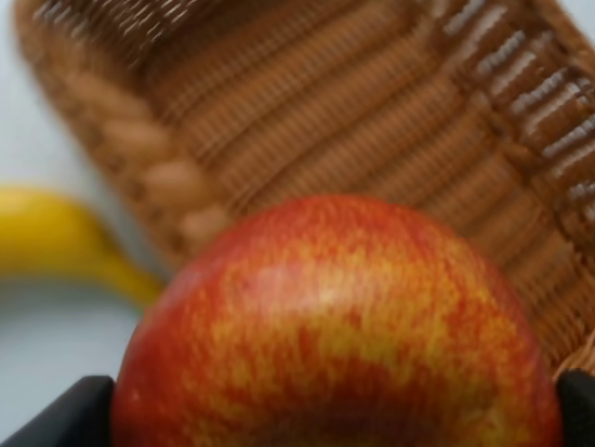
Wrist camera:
Which object, the surface at (x=333, y=179) or the surface at (x=478, y=405), has more distance to the camera? Answer: The surface at (x=333, y=179)
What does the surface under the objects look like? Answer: A plain, pale whitish surface
Tell me: the surface at (x=21, y=108) or the apple at pixel (x=339, y=340), which is nearer the camera? Answer: The apple at pixel (x=339, y=340)
Not the pixel distance, the real one: how far is the surface at (x=507, y=222) from the apple at pixel (x=339, y=340)? Answer: ~0.24 metres
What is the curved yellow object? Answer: A banana
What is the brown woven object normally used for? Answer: It is used for holding or carrying things such as food.
